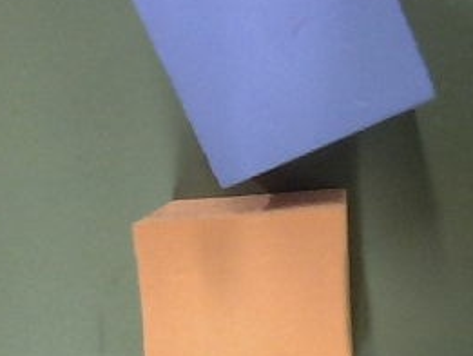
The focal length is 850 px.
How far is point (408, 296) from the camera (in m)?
0.288
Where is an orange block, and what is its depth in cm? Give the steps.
Pixel: (240, 273)
Opposite edges: (143, 321), (349, 308)
Size in pixels = sqrt((349 - 143)^2 + (321 - 308)^2) = 206 px
Real size ≈ 5.6 cm
Distance from the camera = focal length * real size / size in pixels = 850 * 5.6 / 206 = 23.1 cm
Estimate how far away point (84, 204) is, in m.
0.283
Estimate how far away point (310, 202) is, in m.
0.240
